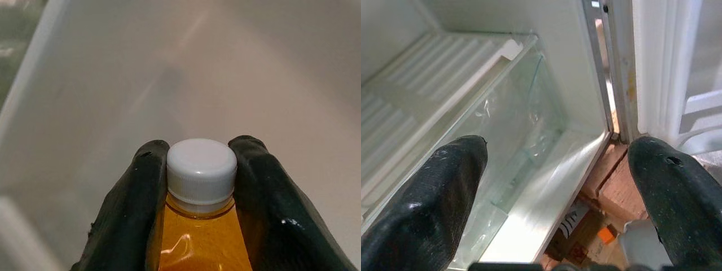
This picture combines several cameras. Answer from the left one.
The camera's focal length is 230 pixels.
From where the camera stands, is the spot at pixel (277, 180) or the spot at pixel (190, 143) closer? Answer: the spot at pixel (277, 180)
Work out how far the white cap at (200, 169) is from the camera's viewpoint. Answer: approximately 7.6 cm
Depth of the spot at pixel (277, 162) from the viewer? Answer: approximately 7.2 cm
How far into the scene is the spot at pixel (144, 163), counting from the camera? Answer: approximately 7.3 cm
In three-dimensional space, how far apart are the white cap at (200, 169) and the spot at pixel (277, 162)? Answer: approximately 2.4 cm
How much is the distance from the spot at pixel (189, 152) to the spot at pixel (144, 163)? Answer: approximately 1.8 cm
